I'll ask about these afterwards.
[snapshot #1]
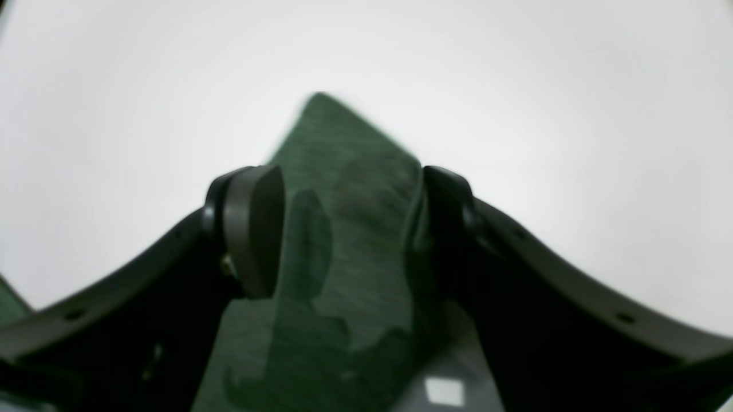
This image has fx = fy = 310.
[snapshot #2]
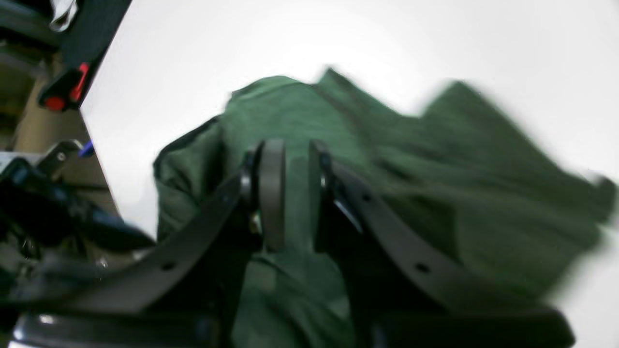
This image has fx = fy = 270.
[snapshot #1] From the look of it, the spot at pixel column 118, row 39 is 171 millimetres from the camera.
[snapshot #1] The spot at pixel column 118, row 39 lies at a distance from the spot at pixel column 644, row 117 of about 243 millimetres.
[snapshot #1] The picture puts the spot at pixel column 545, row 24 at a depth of 107 millimetres.
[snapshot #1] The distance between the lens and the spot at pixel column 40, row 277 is 178 millimetres.
